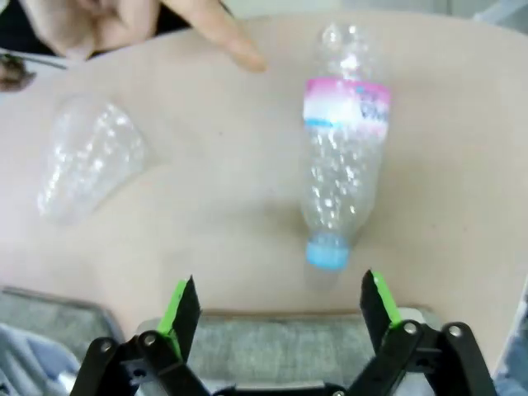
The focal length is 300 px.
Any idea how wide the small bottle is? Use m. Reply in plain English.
About 0.053 metres across.
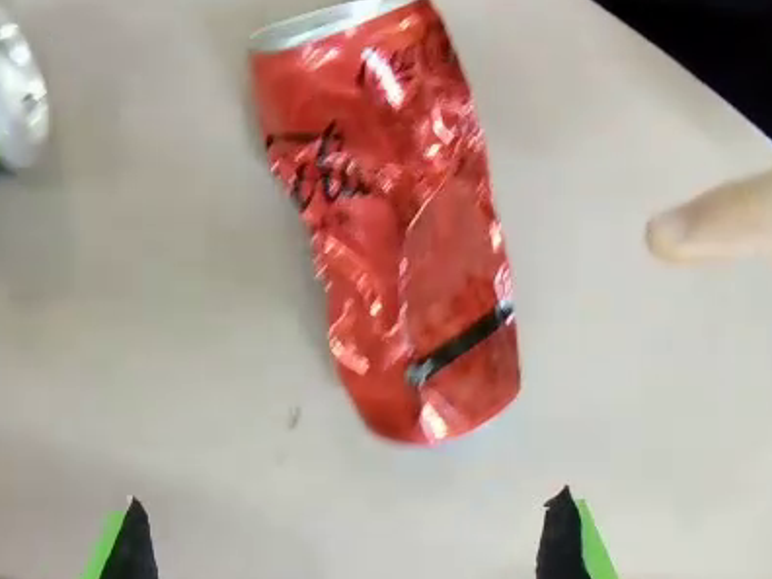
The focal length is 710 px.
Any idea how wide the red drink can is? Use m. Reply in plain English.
About 0.052 metres across.
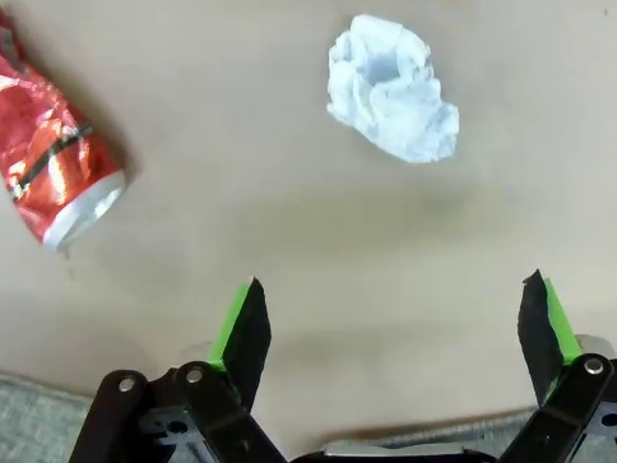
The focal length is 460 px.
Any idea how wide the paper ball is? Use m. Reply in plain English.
About 0.062 metres across.
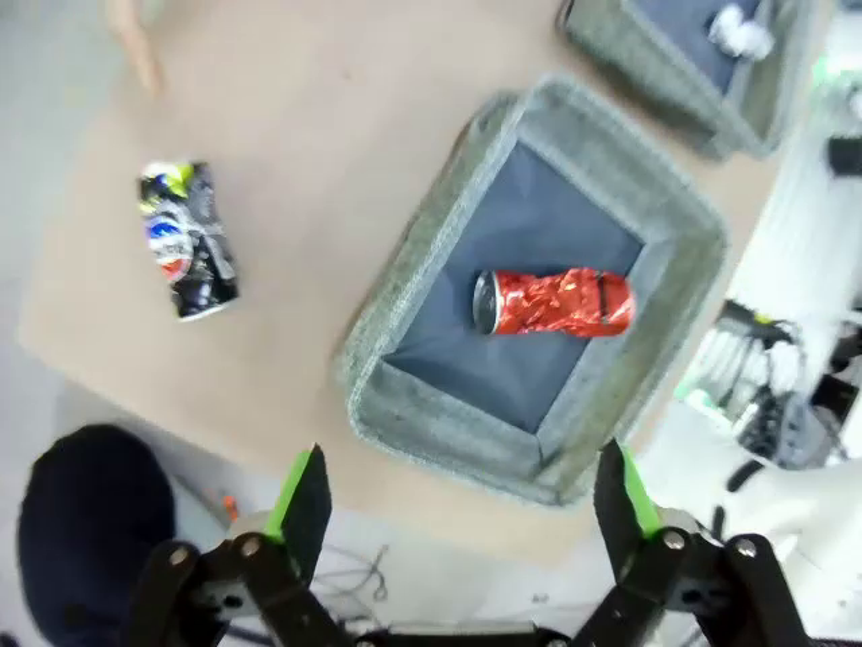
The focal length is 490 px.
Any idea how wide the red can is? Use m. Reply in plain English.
About 0.044 metres across.
